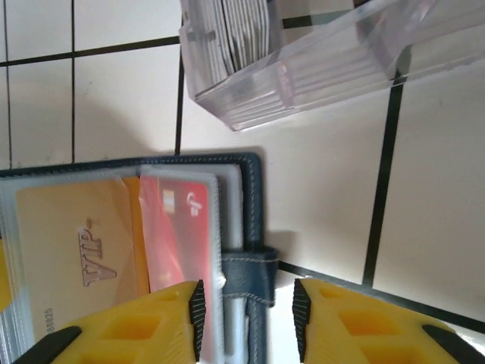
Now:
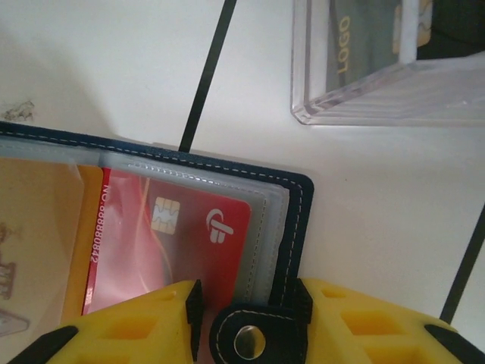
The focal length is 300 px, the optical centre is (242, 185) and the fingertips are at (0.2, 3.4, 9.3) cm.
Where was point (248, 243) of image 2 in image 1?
[211, 213]
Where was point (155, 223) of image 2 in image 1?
[165, 207]
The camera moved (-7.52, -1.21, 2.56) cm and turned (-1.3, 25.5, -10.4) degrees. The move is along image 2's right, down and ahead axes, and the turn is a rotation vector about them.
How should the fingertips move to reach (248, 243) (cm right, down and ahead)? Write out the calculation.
In image 1: (211, 213)
Lens distortion: small
Corrected for the turn = (211, 213) rotated by (1.3, -25.5, 10.4) degrees = (55, 189)
Disparity in x = 55 − 248 = -193 px
Pixels from centre = 55 − 242 = -187 px
Depth = (focal length × move right − pixels from centre × move ahead) / disparity = (300 × (-7.52) − (-187) × 2.56) / (-193) = (-2256 − (-478.72)) / (-193) = -1777.28 / (-193) = 9.2 cm
Right of the camera = (x − centre x) × depth / focal length = (248 − 242) × 9.2 / 300 = 0.2 cm
Down from the camera = (y − centre y) × depth / focal length = (243 − 185) × 9.2 / 300 = 1.8 cm
From the fingertips = (right, down, depth) − fingertips = (0.2, 1.8, 9.2) − (0.2, 3.4, 9.3) = (0.0, -1.6, -0.1) cm
If I closed now, would that point be between the fingertips? maybe
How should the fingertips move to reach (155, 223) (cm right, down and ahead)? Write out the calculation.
In image 1: (165, 207)
Lens distortion: small
Corrected for the turn = (165, 207) rotated by (1.3, -25.5, 10.4) degrees = (-11, 173)
Disparity in x = -11 − 155 = -166 px
Pixels from centre = -11 − 242 = -253 px
Depth = (focal length × move right − pixels from centre × move ahead) / disparity = (300 × (-7.52) − (-253) × 2.56) / (-166) = (-2256 − (-647.68)) / (-166) = -1608.32 / (-166) = 9.7 cm
Right of the camera = (x − centre x) × depth / focal length = (155 − 242) × 9.7 / 300 = -2.8 cm
Down from the camera = (y − centre y) × depth / focal length = (223 − 185) × 9.7 / 300 = 1.2 cm
From the fingertips = (right, down, depth) − fingertips = (-2.8, 1.2, 9.7) − (0.2, 3.4, 9.3) = (-3.0, -2.2, 0.4) cm
If I closed now, would that point be between the fingertips? no
